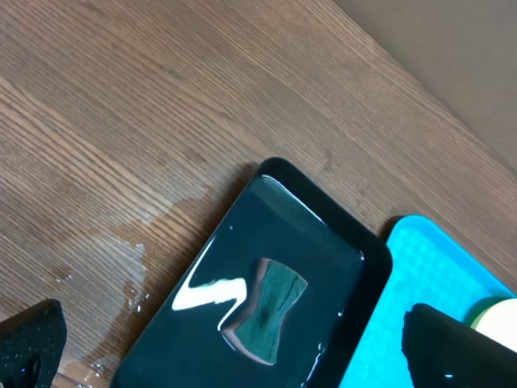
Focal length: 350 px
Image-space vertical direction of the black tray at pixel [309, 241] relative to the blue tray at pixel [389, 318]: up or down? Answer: Up.
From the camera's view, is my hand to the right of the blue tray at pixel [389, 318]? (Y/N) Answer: N.
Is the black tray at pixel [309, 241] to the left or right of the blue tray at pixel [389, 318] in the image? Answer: Left.
